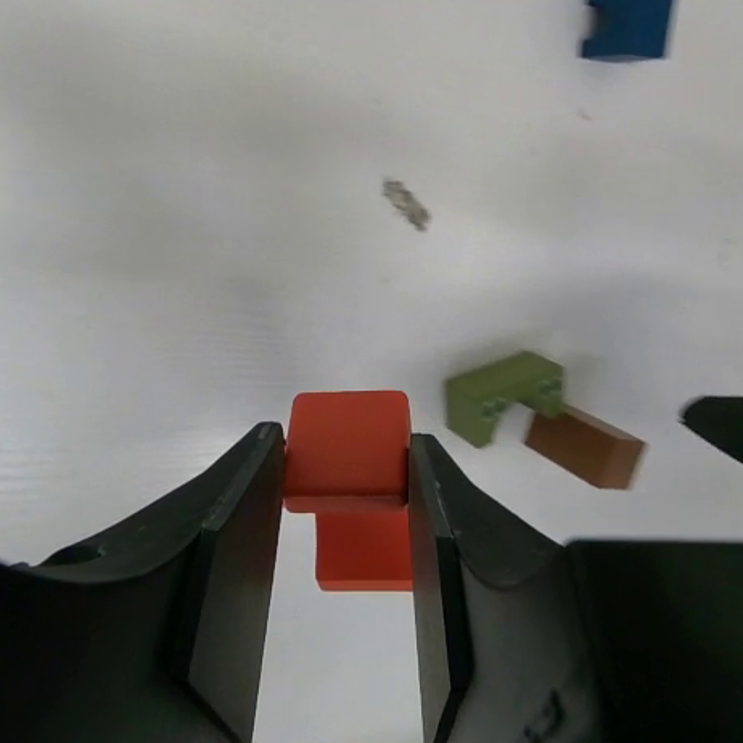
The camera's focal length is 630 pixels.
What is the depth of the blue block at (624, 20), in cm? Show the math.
True size ~ 3.7 cm
Opposite edges: (591, 20), (671, 20)
Size in pixels = 671 - 591 = 80 px
Distance = focal length * true size / size in pixels = 630 * 3.7 / 80 = 29.1 cm
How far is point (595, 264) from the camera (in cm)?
36.7
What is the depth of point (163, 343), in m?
0.259
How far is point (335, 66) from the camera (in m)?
0.257
